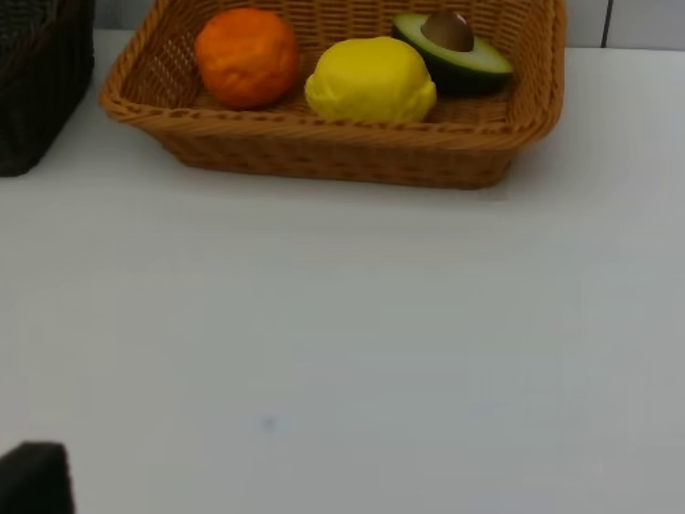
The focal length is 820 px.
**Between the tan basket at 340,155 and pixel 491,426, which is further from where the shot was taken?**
tan basket at 340,155

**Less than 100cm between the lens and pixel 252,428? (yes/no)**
Yes

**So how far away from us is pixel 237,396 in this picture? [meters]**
0.451

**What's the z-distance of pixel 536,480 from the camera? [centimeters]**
39.9

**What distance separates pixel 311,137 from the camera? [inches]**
19.8

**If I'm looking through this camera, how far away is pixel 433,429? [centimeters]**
42.4

